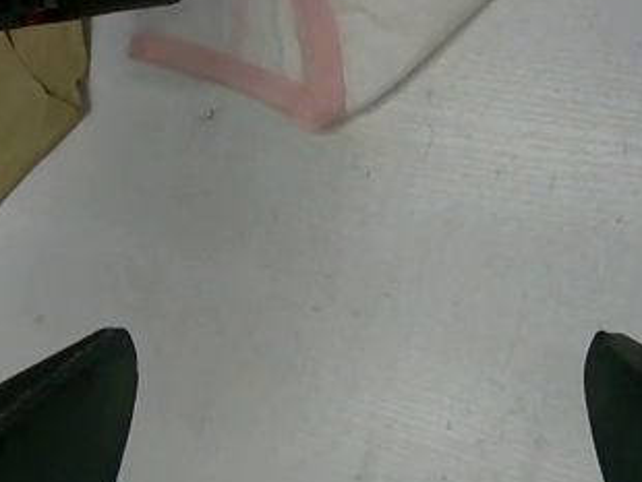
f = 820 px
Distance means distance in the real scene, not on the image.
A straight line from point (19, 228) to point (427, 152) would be 29.9 cm long.
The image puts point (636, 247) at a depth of 37.2 cm.
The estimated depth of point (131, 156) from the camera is 51.7 cm.
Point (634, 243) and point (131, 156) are 30.7 cm apart.
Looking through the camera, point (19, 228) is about 56.4 cm away.
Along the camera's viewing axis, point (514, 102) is 39.9 cm out.
